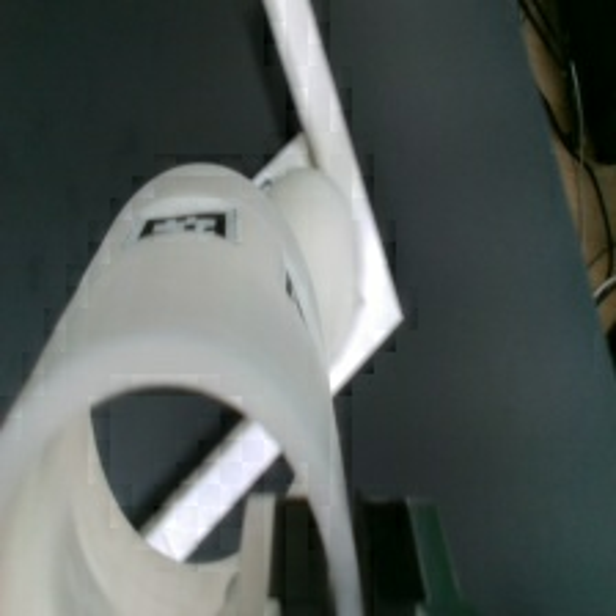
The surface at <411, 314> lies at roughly 35.0 cm from the camera.
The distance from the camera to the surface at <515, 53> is 35.7 cm.
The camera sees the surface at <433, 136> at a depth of 34.9 cm.
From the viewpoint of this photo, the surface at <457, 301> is 35.5 cm away.
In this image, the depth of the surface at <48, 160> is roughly 30.6 cm.
